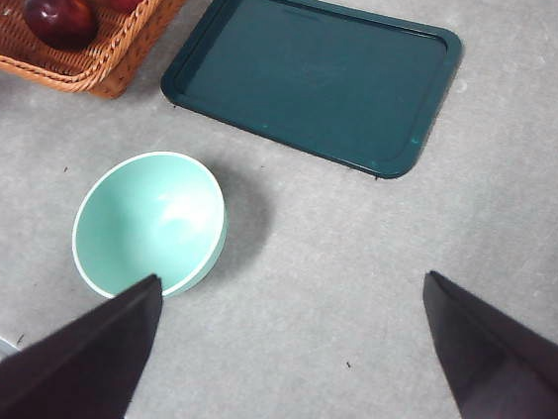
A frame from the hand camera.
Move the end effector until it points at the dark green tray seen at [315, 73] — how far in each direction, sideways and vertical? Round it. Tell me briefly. Translate 2 cm right and 1 cm up.
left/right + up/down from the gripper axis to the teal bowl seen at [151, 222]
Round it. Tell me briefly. It's 13 cm left and 11 cm down.
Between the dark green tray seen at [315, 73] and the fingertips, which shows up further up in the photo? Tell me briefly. The dark green tray seen at [315, 73] is further up in the photo.
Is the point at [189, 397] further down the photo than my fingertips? Yes.
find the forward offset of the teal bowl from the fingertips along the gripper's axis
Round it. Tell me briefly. The teal bowl is 25 cm ahead.
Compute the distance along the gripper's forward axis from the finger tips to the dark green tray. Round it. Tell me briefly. 34 cm in the pointing direction.
